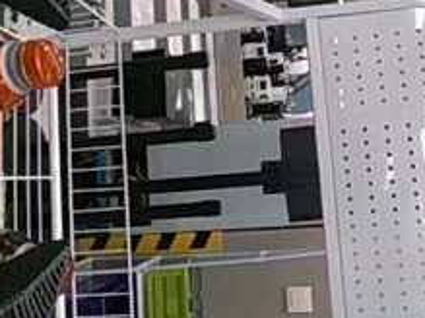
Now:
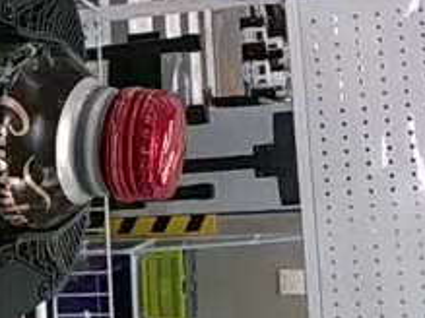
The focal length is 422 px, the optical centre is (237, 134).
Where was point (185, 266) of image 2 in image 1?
[191, 284]
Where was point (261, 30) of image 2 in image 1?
[261, 45]
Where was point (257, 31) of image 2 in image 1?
[257, 47]
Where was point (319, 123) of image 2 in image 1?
[341, 142]
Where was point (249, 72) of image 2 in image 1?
[250, 88]
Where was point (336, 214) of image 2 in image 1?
[361, 232]
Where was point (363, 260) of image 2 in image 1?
[388, 279]
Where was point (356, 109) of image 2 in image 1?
[378, 128]
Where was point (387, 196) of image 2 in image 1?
[411, 214]
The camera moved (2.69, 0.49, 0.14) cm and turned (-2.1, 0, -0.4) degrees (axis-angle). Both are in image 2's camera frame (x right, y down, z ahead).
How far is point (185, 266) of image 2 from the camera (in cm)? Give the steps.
Same point in image 1: (191, 284)
Lens distortion: small
Corrected for the turn = (191, 284) rotated by (2.1, 0, 0.4) degrees = (191, 266)
Shift in x = 191 - 185 = 6 px, too small to triangulate
Depth ≈ 193.9 cm
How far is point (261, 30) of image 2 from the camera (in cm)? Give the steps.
Same point in image 1: (261, 45)
Lens distortion: small
Corrected for the turn = (261, 45) rotated by (2.1, 0, 0.4) degrees = (262, 29)
Shift in x = 262 - 261 = 1 px, too small to triangulate
Depth ≈ 924.0 cm
